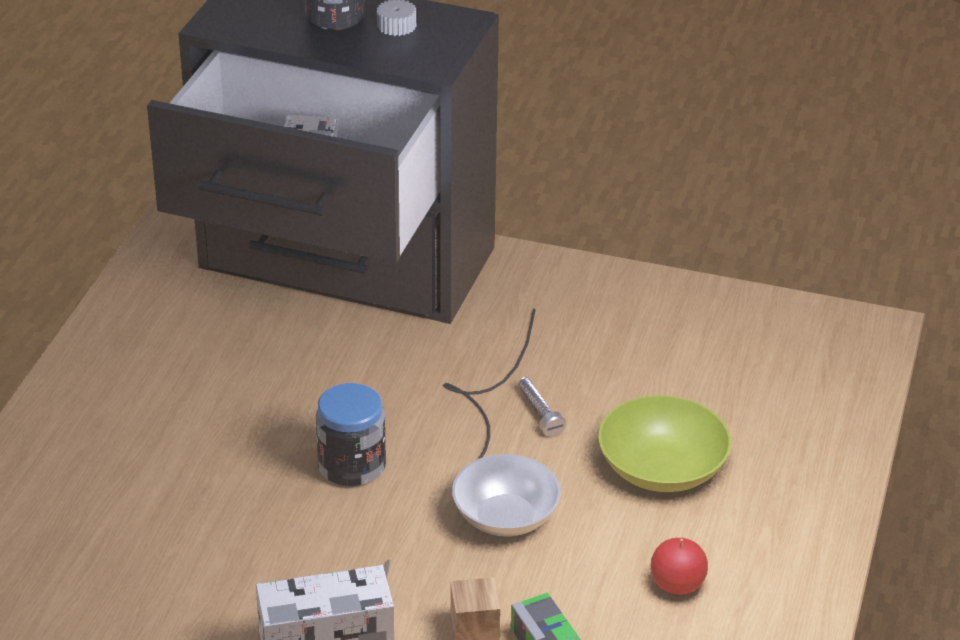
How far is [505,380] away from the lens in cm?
264.1

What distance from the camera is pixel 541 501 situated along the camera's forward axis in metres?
2.462

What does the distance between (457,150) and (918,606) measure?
1169mm

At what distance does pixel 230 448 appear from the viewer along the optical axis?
254.4 centimetres

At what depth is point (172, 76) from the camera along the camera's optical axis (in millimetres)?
4442

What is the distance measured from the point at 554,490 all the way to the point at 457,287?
0.377 metres

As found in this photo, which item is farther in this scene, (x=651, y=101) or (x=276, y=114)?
(x=651, y=101)

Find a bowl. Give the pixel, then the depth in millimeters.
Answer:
[664, 442], 2553 millimeters

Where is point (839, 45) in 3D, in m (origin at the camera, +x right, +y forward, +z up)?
(0.752, 4.565, 0.574)

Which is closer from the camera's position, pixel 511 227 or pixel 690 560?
pixel 690 560

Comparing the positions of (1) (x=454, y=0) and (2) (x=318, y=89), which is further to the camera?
(1) (x=454, y=0)

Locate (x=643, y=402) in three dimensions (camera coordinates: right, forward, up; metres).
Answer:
(0.191, 2.555, -0.097)

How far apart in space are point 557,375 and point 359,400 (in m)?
0.300

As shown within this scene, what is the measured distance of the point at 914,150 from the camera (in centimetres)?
426.0

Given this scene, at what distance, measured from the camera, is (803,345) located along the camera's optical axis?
2.705 meters

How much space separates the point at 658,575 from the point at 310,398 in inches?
20.20

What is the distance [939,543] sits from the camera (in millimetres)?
3401

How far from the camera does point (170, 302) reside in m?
2.759
